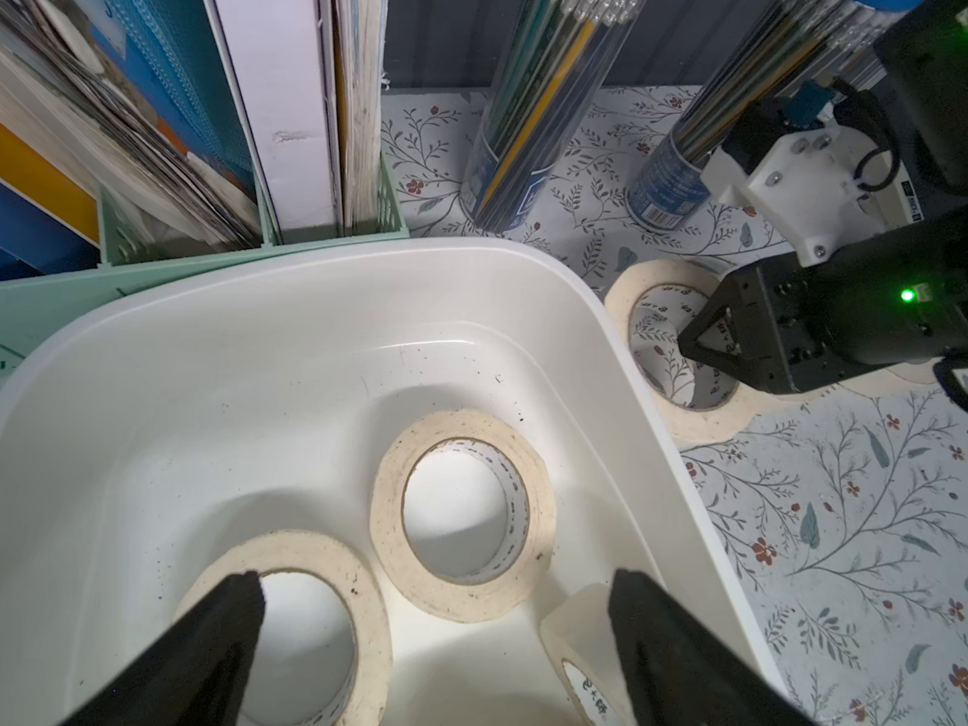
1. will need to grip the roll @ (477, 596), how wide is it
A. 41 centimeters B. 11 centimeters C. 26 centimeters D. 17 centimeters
B.
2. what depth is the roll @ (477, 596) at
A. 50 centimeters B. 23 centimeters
B.
